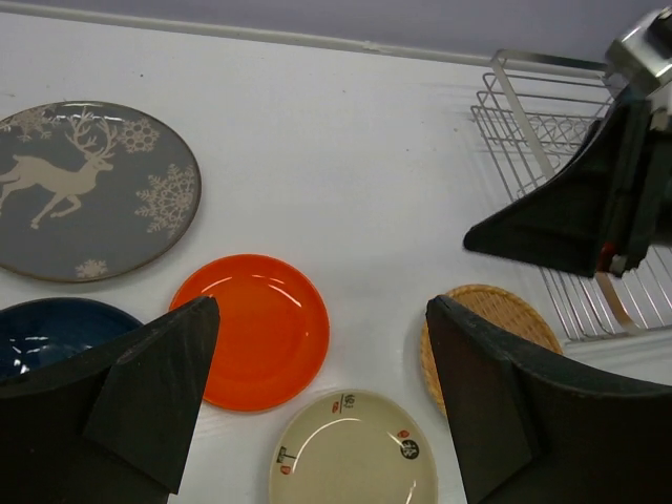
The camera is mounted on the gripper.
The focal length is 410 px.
**Depth of the deer plate from the viewer (cm)? Leave out the unit.**
40.8

**How far off is the cream spotted plate from whoever took this picture (cm)? Leave out the unit.**
36.9

**Can you measure the surface at column 335, row 113 to the orange plate near column 257, row 331 (cm)? Leave out the unit.**
32.5

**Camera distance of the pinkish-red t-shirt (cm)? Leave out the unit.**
no pinkish-red t-shirt in view

